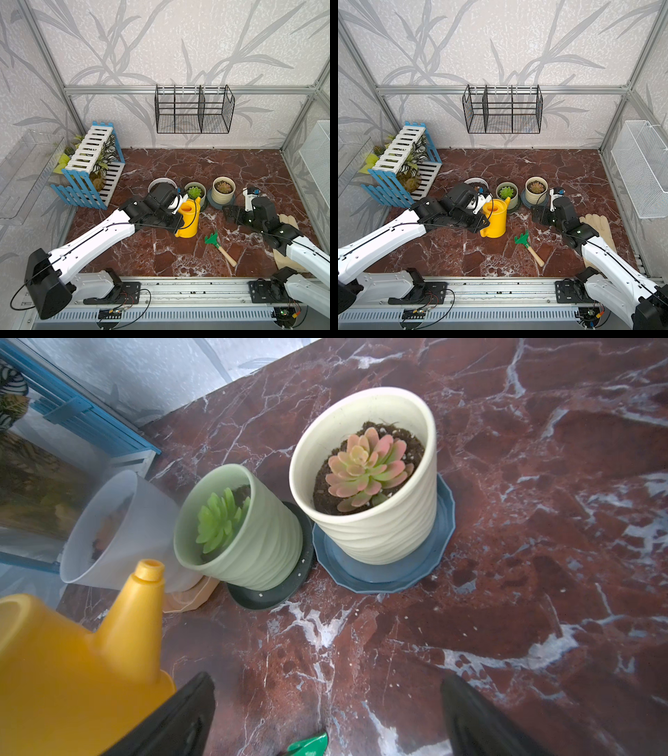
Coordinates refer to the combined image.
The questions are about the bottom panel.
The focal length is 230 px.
> So how far away from us is the spot at pixel column 104, row 435 in this picture? Reply in plain English.
About 51.9 cm.
> Tell me the distance from the camera to the pink succulent at column 365, row 471. Reply in plain English.
16.5 cm from the camera.
> Guess how far the spot at pixel column 291, row 413 is from the lens. Reply in plain English.
The depth is 37.6 cm.
> is the spot at pixel column 158, row 721 closer than 4 cm to the camera
Reply YES or NO.
NO
> How far away from the viewer does the spot at pixel column 594, row 572 sit? Reply in plain English.
16.4 cm, roughly.
